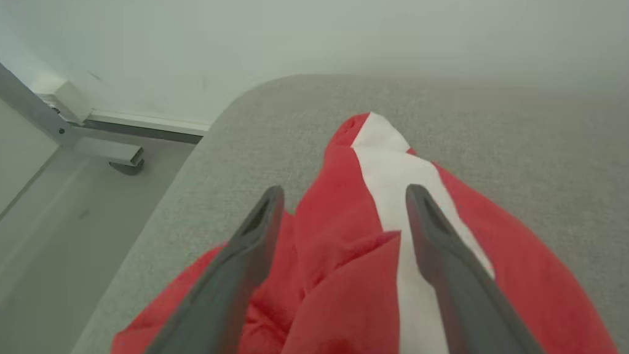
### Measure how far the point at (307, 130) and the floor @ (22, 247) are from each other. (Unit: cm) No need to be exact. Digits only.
78

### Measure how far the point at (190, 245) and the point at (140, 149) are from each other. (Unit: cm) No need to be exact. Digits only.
61

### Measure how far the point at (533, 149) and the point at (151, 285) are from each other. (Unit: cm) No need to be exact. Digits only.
27

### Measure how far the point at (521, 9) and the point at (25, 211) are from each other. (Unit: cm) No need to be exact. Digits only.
101

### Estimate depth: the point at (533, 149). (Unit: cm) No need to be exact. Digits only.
20

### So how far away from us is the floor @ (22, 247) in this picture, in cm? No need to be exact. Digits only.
67

